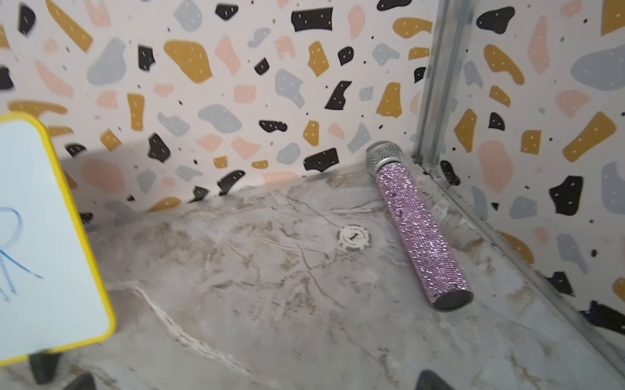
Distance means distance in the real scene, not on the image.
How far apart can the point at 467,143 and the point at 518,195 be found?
99 millimetres

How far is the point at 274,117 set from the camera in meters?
0.47

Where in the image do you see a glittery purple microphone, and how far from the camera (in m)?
(417, 224), 0.369 m

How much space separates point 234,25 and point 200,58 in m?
0.06

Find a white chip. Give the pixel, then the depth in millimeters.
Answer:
(353,238), 405 millimeters

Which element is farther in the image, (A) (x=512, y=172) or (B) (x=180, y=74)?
(A) (x=512, y=172)

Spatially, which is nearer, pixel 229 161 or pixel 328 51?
pixel 328 51

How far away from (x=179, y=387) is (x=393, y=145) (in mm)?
378

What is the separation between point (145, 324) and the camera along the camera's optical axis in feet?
1.04

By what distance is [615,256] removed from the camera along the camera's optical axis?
0.35 metres

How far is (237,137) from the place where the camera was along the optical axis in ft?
1.53

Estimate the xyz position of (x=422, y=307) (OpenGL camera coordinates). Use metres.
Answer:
(0.105, -0.104, -0.338)

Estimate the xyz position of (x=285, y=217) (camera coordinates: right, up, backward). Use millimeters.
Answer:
(-39, -29, -438)

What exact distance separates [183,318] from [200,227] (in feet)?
0.43

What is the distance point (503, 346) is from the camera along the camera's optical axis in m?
0.31

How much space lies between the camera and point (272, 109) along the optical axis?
46.0 centimetres

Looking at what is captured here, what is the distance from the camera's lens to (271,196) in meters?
0.47

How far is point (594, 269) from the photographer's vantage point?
369 millimetres

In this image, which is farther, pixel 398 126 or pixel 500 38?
pixel 398 126
